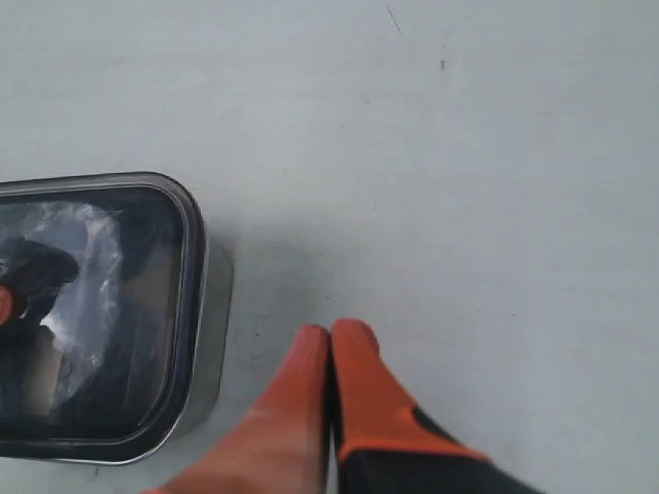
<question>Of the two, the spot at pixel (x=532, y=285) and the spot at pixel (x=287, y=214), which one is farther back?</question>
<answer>The spot at pixel (x=287, y=214), I'd say.</answer>
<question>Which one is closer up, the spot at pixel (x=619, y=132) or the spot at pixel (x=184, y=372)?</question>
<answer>The spot at pixel (x=184, y=372), I think.</answer>
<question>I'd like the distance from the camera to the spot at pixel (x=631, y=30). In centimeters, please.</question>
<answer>That's 35.7 cm.</answer>
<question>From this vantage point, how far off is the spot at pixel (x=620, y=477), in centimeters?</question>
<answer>About 26.8 cm from the camera.</answer>
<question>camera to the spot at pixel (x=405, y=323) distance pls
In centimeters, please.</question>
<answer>Close to 32.2 cm.</answer>
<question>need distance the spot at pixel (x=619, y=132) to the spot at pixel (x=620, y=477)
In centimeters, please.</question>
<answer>approx 20.6 cm</answer>
